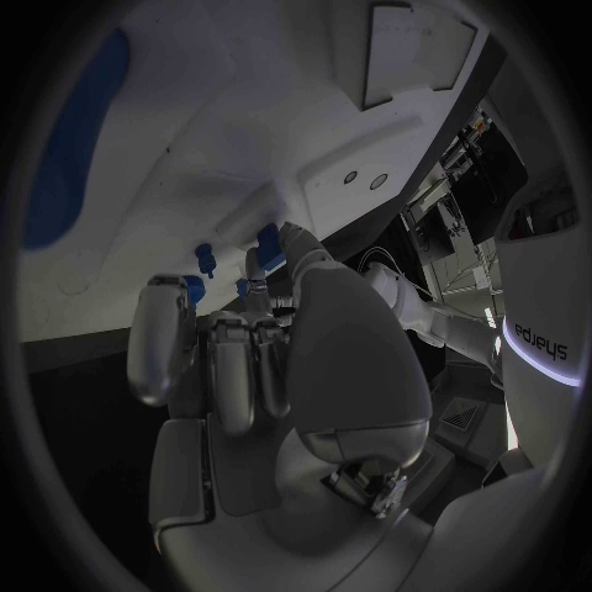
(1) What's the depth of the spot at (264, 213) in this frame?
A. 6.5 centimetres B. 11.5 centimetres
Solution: B
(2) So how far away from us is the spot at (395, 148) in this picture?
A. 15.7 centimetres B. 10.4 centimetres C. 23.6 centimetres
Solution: B
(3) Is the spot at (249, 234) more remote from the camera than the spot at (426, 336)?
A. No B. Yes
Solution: A
